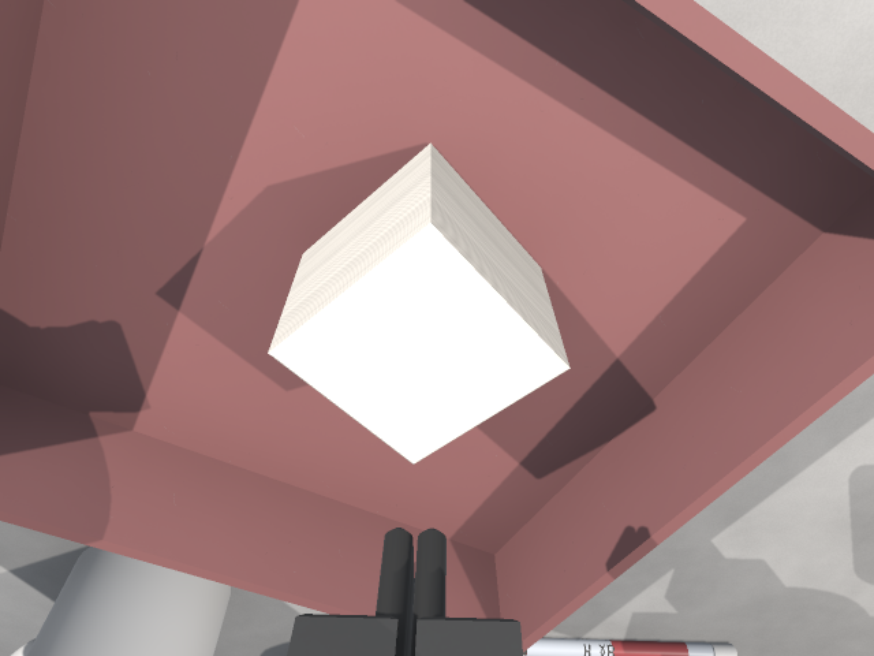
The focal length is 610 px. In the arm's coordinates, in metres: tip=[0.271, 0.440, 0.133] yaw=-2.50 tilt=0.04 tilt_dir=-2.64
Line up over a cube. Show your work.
Cube: pixel (419, 313)
Where the gripper would land: (420, 363)
Offset right in the image ~ 0.000 m
Offset up in the image ~ 0.015 m
Image right, in the arm's axes = (cos(yaw), sin(yaw)) = (cos(-2.50), sin(-2.50)) = (-0.801, -0.598)
Image up, in the arm's axes = (-sin(yaw), cos(yaw)) = (0.598, -0.801)
Move = offset right * image right + offset up * image up = 0.000 * (-0.801, -0.598) + 0.015 * (0.598, -0.801) = (0.009, -0.012) m
New position = tip + move = (0.271, 0.440) + (0.009, -0.012) = (0.280, 0.428) m
Distance to move = sqrt(0.009**2 + (-0.012)**2) = 0.015 m
Lined up already (within 0.02 m)? 0.015 < 0.02, so yes
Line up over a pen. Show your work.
Pen: pixel (626, 648)
Where the gripper would land: (420, 363)
Offset right in the image ~ 0.111 m
Offset up in the image ~ -0.252 m
Image right, in the arm's axes = (cos(yaw), sin(yaw)) = (cos(-2.50), sin(-2.50)) = (-0.801, -0.598)
Image up, in the arm's axes = (-sin(yaw), cos(yaw)) = (0.598, -0.801)
Move = offset right * image right + offset up * image up = 0.111 * (-0.801, -0.598) + (-0.252) * (0.598, -0.801) = (-0.240, 0.135) m
New position = tip + move = (0.271, 0.440) + (-0.240, 0.135) = (0.031, 0.575) m
Distance to move = sqrt((-0.240)**2 + 0.135**2) = 0.275 m
Lined up already (within 0.02 m)? 0.275 >= 0.02, so no
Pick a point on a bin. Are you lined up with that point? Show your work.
Bin: pixel (290, 133)
Where the gripper would land: (420, 363)
Offset right in the image ~ -0.038 m
Offset up in the image ~ 0.042 m
Image right, in the arm's axes = (cos(yaw), sin(yaw)) = (cos(-2.50), sin(-2.50)) = (-0.801, -0.598)
Image up, in the arm's axes = (-sin(yaw), cos(yaw)) = (0.598, -0.801)
Move = offset right * image right + offset up * image up = -0.038 * (-0.801, -0.598) + 0.042 * (0.598, -0.801) = (0.056, -0.011) m
New position = tip + move = (0.271, 0.440) + (0.056, -0.011) = (0.327, 0.429) m
Distance to move = sqrt(0.056**2 + (-0.011)**2) = 0.057 m
Lined up (within 0.02 m)? 0.057 >= 0.02, so no
